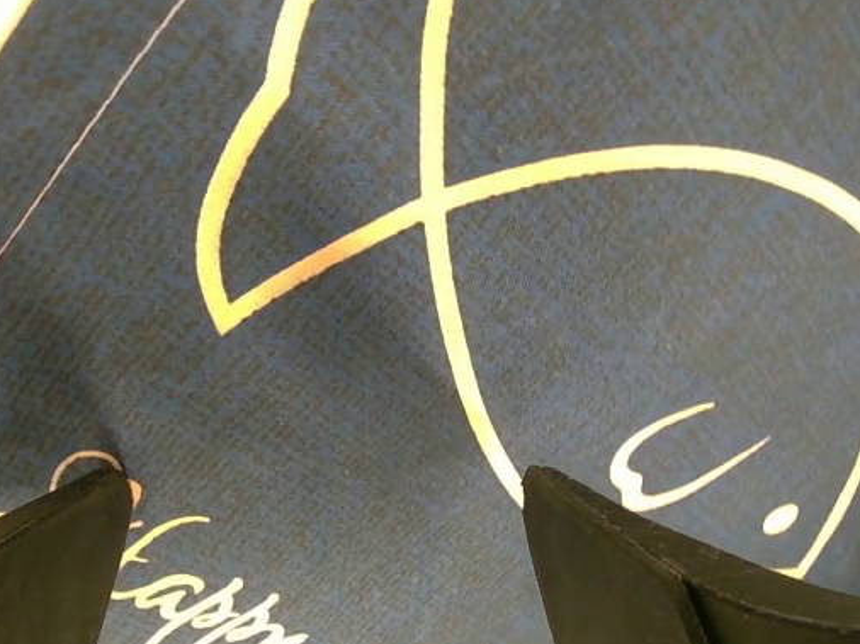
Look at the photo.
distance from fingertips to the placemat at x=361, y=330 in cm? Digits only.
3.4
